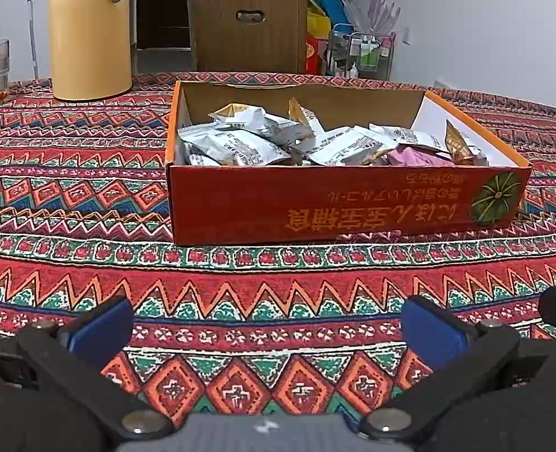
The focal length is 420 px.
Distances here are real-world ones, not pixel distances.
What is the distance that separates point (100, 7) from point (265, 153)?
1.367 feet

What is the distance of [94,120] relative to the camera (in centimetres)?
52.5

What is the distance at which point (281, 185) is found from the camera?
29.8cm

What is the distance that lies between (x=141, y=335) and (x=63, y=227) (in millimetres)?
140

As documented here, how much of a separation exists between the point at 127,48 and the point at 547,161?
69.0 centimetres

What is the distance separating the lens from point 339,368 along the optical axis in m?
0.235

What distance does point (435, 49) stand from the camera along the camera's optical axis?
161.3cm

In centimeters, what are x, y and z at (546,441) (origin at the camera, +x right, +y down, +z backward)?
(4.0, 3.3, -4.8)

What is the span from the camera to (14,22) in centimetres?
215.8

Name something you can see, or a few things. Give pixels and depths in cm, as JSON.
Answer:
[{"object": "snack box", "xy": [343, 206], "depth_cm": 31.9}, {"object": "tablecloth", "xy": [275, 287], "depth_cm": 29.0}]

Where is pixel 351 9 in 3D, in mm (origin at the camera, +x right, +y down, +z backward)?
(523, -1508, -2646)

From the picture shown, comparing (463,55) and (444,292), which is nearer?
(444,292)

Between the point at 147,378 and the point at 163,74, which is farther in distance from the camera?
the point at 163,74

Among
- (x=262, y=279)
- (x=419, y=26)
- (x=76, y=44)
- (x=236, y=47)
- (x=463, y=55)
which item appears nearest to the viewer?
(x=262, y=279)

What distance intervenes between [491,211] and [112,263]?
0.330m

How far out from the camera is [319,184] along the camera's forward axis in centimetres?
30.2

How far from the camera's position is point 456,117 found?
1.490 ft

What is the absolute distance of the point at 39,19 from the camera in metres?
2.196
